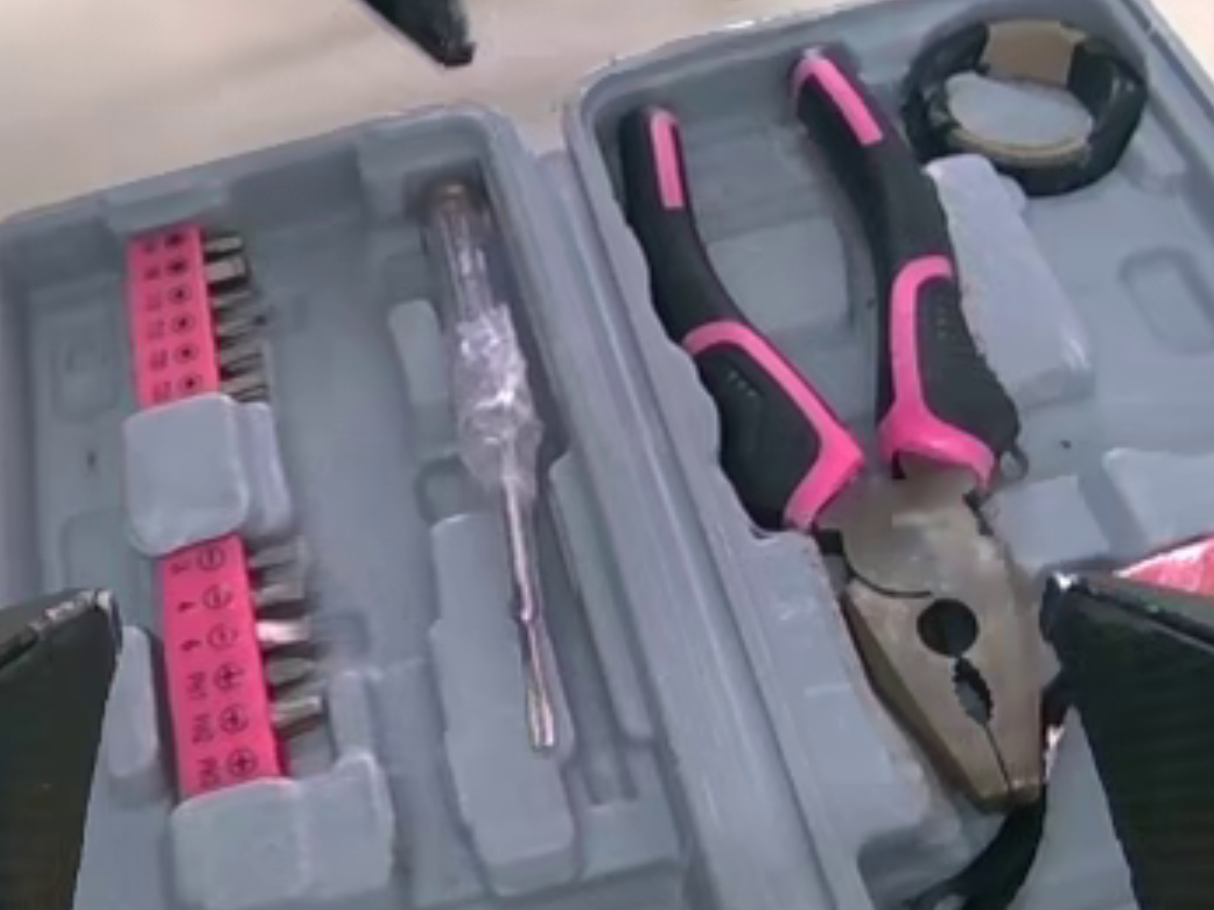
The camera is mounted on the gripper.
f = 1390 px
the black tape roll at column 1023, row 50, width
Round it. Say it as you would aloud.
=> four centimetres
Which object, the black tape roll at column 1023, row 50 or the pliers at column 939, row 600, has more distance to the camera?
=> the black tape roll
